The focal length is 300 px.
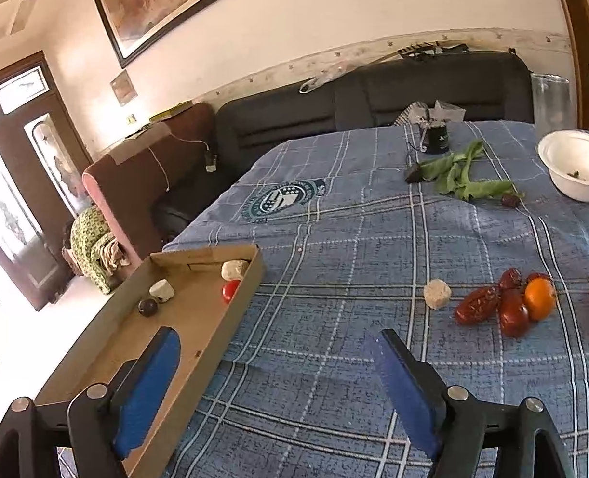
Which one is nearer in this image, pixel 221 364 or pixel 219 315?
pixel 221 364

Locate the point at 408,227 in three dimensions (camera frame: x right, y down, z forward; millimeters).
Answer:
(144, -15, 355)

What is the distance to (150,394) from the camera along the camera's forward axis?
0.074 metres

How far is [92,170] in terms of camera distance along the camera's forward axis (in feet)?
4.094

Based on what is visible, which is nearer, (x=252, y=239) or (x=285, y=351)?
(x=285, y=351)

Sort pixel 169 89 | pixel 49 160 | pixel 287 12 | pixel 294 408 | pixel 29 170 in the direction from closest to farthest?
pixel 294 408, pixel 287 12, pixel 169 89, pixel 29 170, pixel 49 160

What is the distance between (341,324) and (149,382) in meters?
0.220

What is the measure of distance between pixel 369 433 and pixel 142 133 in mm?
1758

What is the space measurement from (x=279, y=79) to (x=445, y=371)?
1.783 meters

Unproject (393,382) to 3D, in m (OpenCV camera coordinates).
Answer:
(0.034, 0.048, 0.087)

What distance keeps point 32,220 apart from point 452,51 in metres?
3.764

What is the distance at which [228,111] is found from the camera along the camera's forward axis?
1.677 m

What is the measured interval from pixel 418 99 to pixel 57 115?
361.4cm

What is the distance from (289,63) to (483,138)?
4.537 feet

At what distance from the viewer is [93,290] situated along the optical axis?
2.156 m

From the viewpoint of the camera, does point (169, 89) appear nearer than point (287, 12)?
No

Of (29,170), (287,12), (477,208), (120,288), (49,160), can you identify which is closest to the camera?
(477,208)

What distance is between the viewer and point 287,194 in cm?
54.3

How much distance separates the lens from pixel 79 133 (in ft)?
8.859

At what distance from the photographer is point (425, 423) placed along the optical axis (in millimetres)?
63

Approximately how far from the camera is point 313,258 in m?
0.367

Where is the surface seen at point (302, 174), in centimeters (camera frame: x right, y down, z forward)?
(1.7, -13.2, 59.9)

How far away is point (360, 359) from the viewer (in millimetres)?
236
